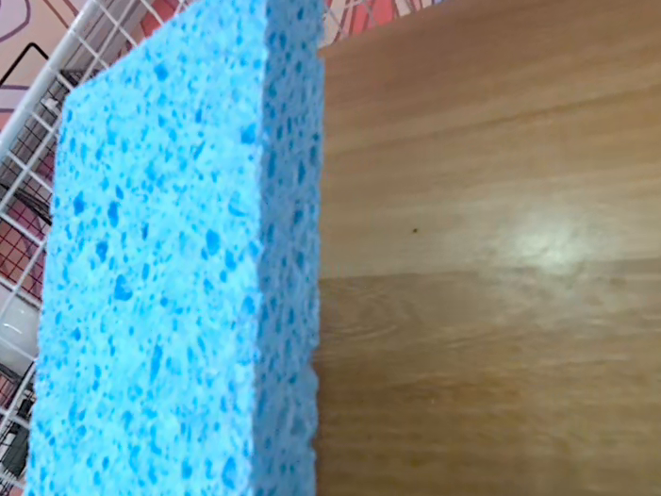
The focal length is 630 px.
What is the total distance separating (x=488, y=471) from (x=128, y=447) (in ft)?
0.20

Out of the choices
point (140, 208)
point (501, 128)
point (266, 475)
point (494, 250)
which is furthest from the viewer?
point (501, 128)

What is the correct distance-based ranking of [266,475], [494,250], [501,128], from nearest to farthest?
1. [266,475]
2. [494,250]
3. [501,128]

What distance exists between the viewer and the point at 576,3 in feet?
0.56

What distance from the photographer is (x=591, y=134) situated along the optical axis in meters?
0.14

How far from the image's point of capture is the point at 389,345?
13.7 centimetres

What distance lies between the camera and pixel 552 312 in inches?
4.82

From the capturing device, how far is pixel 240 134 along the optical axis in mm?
100

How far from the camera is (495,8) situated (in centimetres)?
18.7

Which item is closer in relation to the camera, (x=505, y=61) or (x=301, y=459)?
(x=301, y=459)

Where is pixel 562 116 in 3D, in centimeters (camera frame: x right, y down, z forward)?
(4.9, -2.6, 15.0)

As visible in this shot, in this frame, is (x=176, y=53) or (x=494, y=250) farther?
(x=494, y=250)

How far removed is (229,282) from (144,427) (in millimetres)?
28

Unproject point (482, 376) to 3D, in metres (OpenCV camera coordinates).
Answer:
(0.027, 0.023, 0.122)

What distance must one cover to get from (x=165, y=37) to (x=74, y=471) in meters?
0.08

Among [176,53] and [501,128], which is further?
[501,128]

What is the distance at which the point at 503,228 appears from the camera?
14.0cm

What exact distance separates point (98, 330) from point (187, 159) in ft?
0.12

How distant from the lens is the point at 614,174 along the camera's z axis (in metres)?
0.13

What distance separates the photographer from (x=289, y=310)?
98mm

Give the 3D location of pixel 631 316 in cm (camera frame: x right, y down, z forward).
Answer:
(4.9, 1.1, 11.5)

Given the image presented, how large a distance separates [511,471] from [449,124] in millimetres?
88

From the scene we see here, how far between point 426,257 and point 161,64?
70mm
